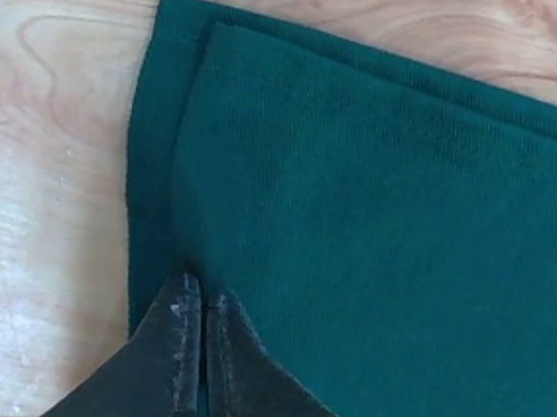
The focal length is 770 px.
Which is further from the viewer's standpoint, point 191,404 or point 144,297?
point 144,297

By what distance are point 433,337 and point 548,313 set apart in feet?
0.083

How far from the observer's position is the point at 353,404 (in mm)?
161

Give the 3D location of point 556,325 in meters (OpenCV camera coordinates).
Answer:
(0.058, 0.025, 0.168)

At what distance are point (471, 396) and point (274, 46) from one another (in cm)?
8.4

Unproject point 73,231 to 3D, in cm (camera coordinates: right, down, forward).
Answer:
(-3.9, 0.4, 14.5)

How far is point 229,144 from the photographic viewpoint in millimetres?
150

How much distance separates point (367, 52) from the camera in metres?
0.153

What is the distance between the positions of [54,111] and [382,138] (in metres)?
0.064

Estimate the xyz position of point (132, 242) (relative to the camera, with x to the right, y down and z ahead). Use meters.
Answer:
(-0.028, 0.007, 0.147)

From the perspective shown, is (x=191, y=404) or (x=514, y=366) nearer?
(x=191, y=404)

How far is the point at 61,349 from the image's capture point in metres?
0.146

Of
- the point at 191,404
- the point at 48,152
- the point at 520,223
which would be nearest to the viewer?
the point at 191,404

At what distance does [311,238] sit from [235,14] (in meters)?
0.046

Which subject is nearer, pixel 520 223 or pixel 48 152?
pixel 48 152

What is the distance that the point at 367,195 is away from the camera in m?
0.156

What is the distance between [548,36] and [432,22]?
2.5cm

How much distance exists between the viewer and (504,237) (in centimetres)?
16.3

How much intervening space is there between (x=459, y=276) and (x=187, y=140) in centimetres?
6.3

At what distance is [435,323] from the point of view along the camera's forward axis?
163 millimetres

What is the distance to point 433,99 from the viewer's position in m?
0.157

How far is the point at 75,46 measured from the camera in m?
0.142

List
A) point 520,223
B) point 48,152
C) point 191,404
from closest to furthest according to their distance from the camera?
point 191,404 < point 48,152 < point 520,223
